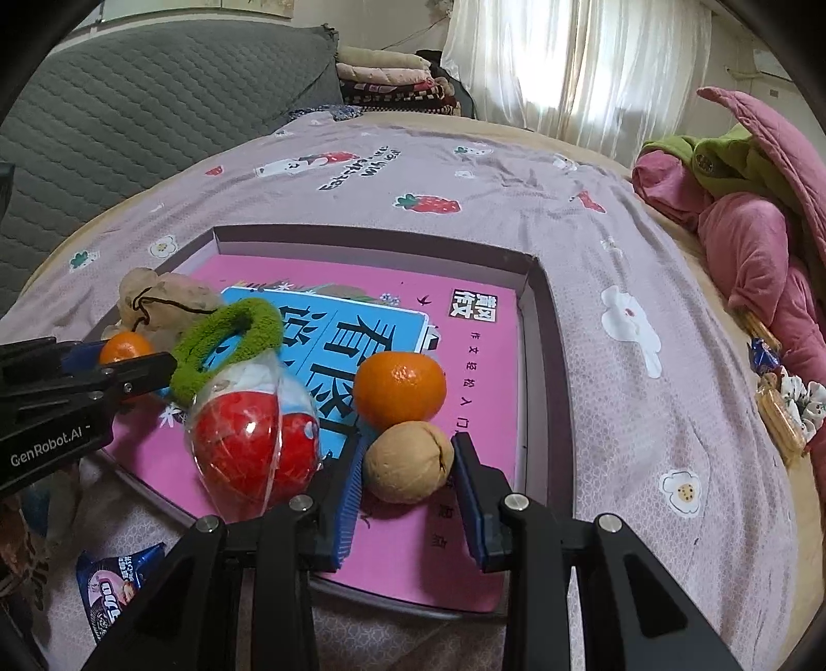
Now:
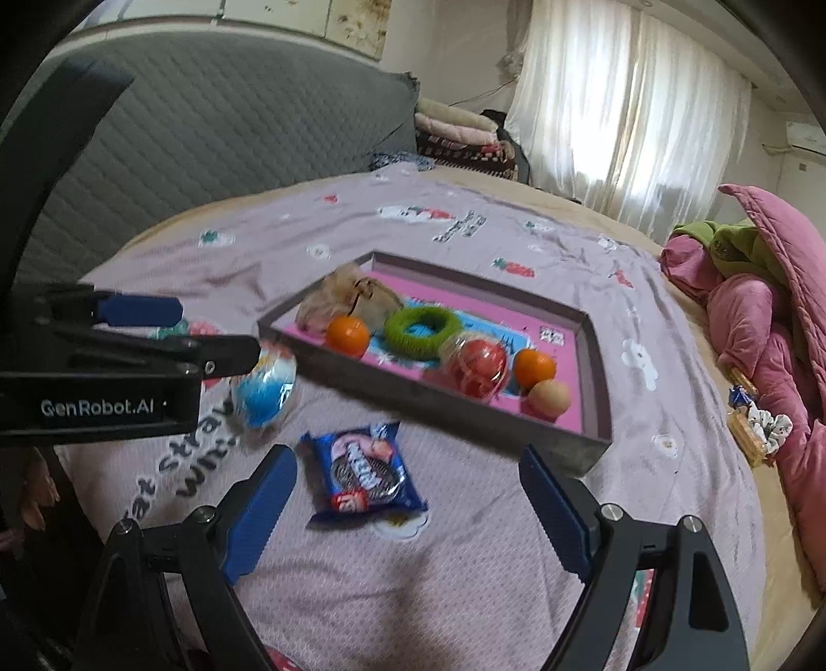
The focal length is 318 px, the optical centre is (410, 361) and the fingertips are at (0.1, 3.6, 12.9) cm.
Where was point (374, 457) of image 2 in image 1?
[126, 605]
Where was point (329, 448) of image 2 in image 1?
[86, 588]
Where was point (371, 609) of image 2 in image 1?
out of view
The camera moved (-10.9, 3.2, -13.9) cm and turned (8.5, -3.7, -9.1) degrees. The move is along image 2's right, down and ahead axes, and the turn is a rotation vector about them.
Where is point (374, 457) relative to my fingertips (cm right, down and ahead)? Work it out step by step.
Same point in image 1: (126, 605)
Lens distortion: too large to triangulate
Depth by eye ≈ 19.0 cm
Right of the camera ≈ -2.2 cm
Down from the camera ≈ 5.9 cm
From the fingertips = (right, down, depth) - fingertips = (-2.2, 5.9, 19.0) - (0.1, 3.6, 12.9) = (-2.3, 2.3, 6.1) cm
Would closing now pinch that exact spot? no
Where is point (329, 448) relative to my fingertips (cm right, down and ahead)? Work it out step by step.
Same point in image 1: (86, 588)
Lens distortion: too large to triangulate
Depth by eye ≈ 18.9 cm
Right of the camera ≈ -5.0 cm
Down from the camera ≈ 5.4 cm
From the fingertips = (right, down, depth) - fingertips = (-5.0, 5.4, 18.9) - (0.1, 3.6, 12.9) = (-5.1, 1.8, 6.0) cm
Would closing now pinch that exact spot? no
